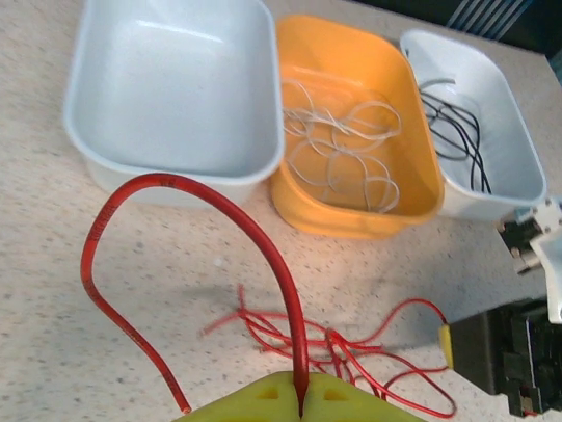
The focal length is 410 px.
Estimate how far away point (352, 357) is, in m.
0.343
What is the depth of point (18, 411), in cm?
25.2
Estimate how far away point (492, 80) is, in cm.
53.1
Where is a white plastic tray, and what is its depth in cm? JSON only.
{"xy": [175, 85], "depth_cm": 40.3}
